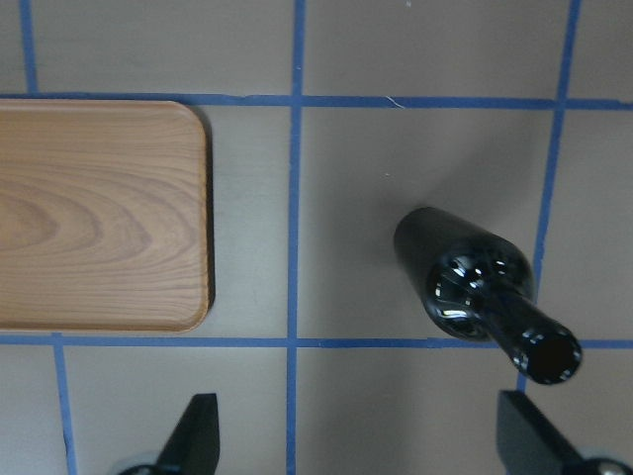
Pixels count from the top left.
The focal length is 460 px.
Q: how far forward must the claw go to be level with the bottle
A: It's 12.8 centimetres.
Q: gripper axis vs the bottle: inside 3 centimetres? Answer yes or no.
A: No
